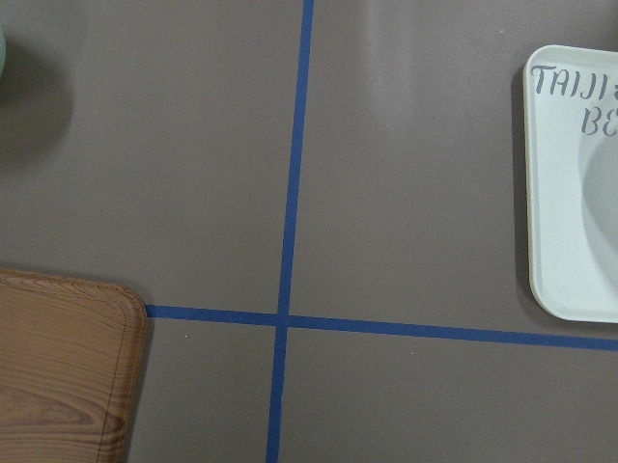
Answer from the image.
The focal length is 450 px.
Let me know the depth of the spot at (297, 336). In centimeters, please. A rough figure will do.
Maybe 38 cm.
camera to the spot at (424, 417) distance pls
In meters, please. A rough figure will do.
That's 0.38 m.
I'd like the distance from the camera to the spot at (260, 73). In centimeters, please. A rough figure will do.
Its depth is about 43 cm.
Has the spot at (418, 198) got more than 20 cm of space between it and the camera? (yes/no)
yes
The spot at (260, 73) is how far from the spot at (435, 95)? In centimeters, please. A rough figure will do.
About 17 cm.
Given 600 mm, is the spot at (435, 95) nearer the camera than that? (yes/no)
yes
